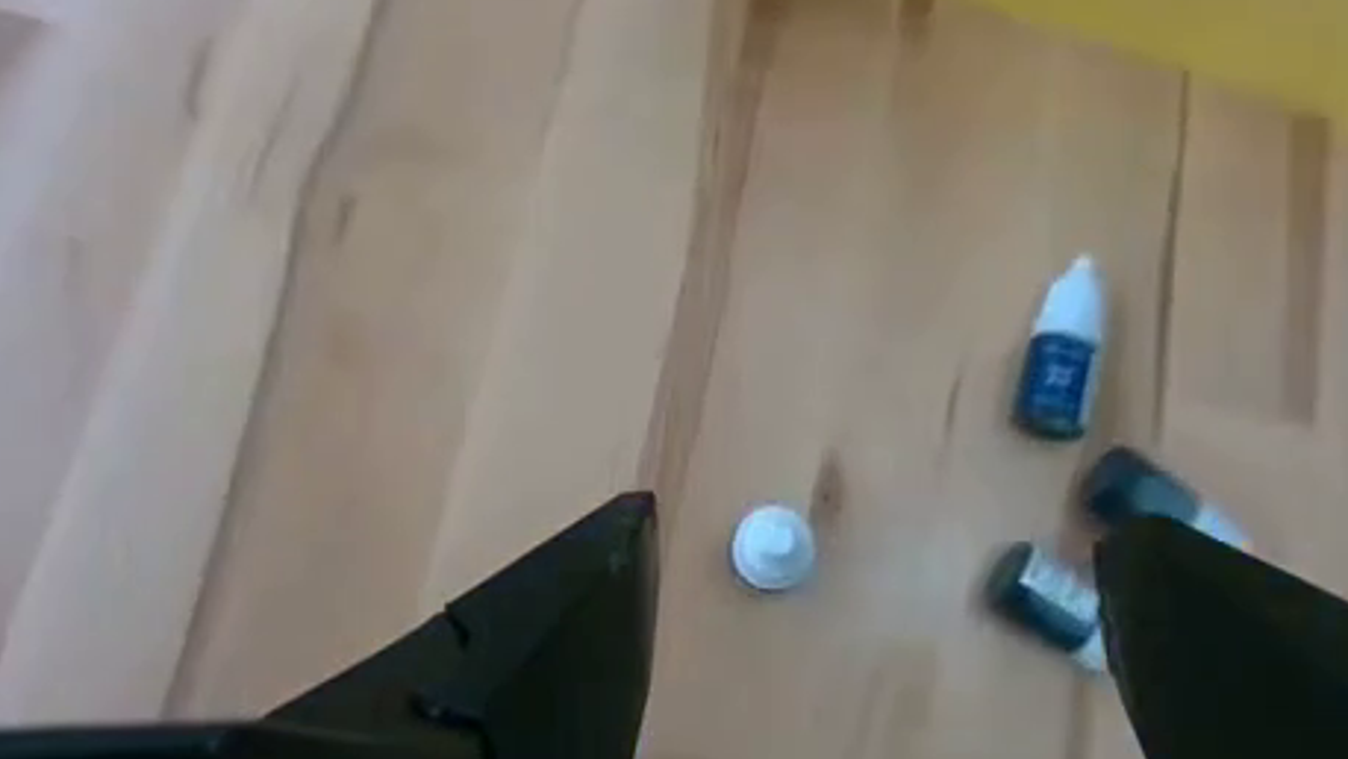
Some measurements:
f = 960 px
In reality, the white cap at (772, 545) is 18 millimetres wide.
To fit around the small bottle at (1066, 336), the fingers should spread 17 millimetres.
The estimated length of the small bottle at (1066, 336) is 50 millimetres.
